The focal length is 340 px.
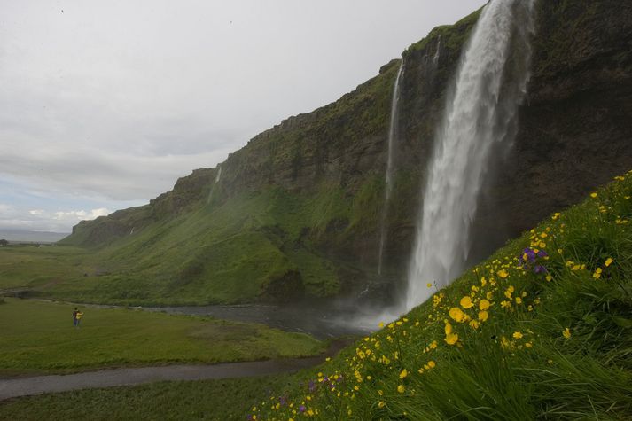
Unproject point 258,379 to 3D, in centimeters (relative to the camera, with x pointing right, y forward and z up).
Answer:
(-479, 2798, -1406)

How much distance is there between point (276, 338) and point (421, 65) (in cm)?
6420

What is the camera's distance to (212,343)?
40312 millimetres

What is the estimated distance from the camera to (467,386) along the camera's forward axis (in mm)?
2213

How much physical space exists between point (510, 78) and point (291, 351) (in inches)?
2038

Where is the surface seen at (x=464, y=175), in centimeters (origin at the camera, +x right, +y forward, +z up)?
(2450, 5544, 569)

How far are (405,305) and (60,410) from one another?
54.7 m

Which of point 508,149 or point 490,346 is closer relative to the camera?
point 490,346

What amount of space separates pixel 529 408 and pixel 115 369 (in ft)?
124

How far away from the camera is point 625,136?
46.9 meters

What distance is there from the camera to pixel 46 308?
58.6 m

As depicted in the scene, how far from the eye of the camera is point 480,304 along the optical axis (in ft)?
8.58

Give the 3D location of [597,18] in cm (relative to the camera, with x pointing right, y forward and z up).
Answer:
(3895, 4656, 2658)

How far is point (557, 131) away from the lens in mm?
52531

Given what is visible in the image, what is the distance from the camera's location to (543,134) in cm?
5306

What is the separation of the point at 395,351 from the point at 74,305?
3206 inches

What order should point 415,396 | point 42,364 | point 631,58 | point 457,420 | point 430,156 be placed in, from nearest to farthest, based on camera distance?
point 457,420 → point 415,396 → point 42,364 → point 631,58 → point 430,156

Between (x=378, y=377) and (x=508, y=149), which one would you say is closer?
(x=378, y=377)

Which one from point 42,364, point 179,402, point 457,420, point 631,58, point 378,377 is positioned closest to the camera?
point 457,420

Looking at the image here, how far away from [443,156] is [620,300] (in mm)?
60905

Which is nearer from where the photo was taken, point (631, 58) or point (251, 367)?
point (251, 367)

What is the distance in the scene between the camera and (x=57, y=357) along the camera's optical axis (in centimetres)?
3319

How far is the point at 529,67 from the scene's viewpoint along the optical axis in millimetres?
52406
